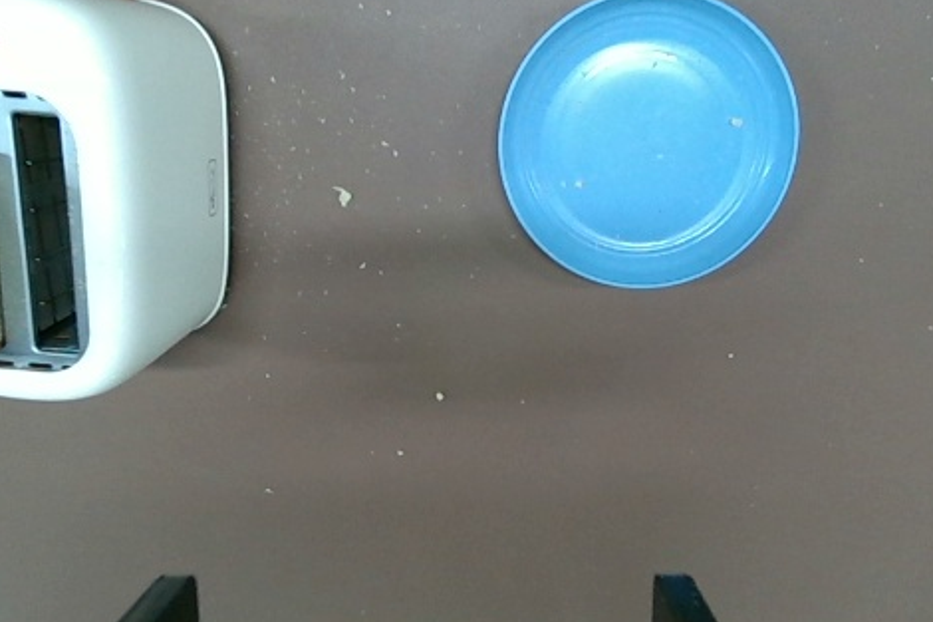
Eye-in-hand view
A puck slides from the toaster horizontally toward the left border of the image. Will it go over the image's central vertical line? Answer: no
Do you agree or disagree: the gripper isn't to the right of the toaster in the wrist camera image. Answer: disagree
